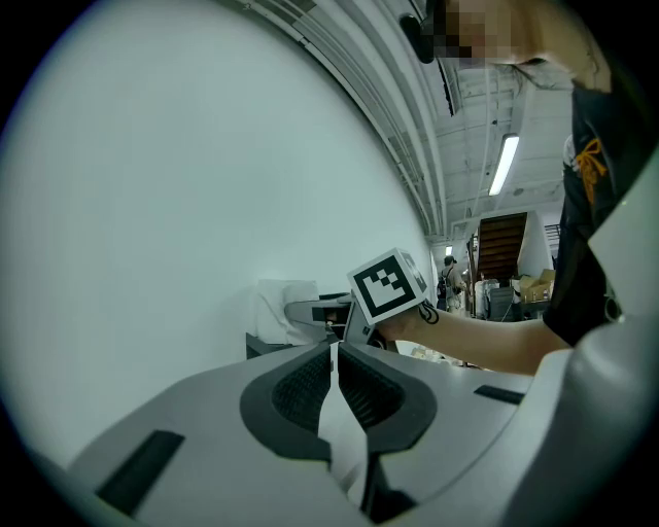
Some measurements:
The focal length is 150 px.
How far from the camera would you say pixel (315,294) is?
A: 129 mm
B: 257 mm
B
Give me the range from the camera to pixel (425,236).
A: 5346 mm
B: 3518 mm
B
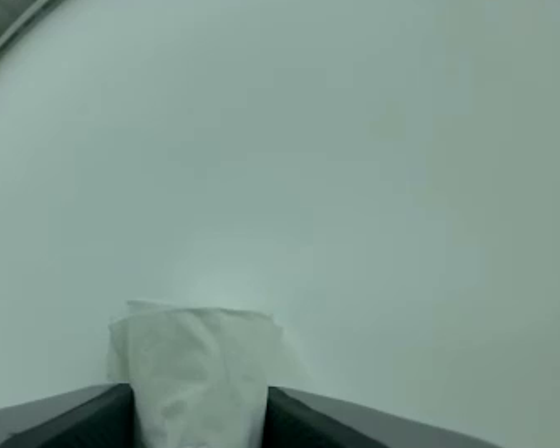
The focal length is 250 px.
How far from the camera would you say pixel (312,199) is?
A: 379 mm
B: 793 mm
C: 182 mm
C
Give me the range from the camera to pixel (24,203).
A: 338 mm
B: 237 mm
C: 689 mm
D: 483 mm
B
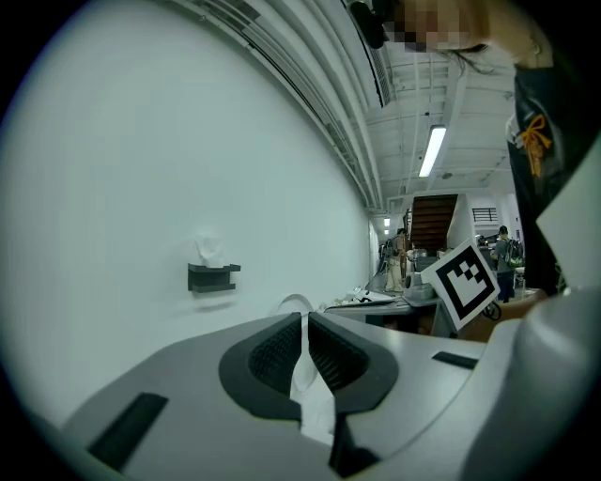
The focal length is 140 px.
How far from the camera would you say pixel (357,198) is?
A: 3203 mm
B: 29980 mm
C: 14226 mm
D: 6751 mm
A
Give me the range from the camera to pixel (307,290).
A: 507 mm
B: 1095 mm
C: 235 mm
B
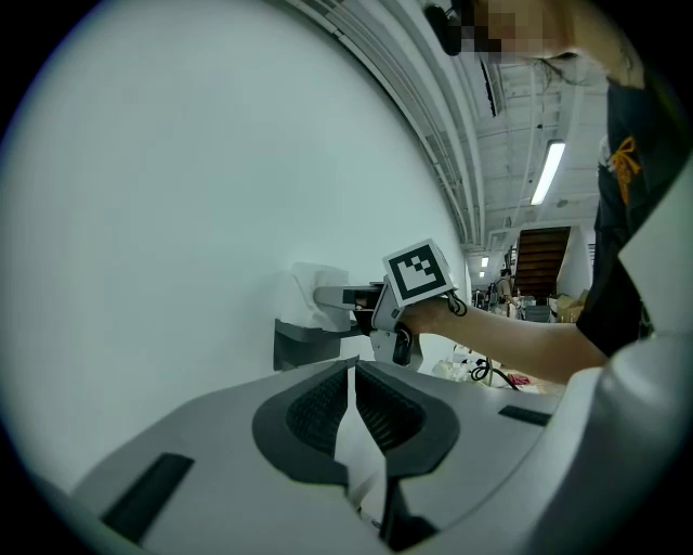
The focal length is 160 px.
How far from the camera would you say pixel (338,226) is?
A: 1585 mm
B: 3152 mm
C: 797 mm
D: 401 mm
D
Give me the range from the camera to pixel (440,291).
A: 237 mm
B: 159 mm
B
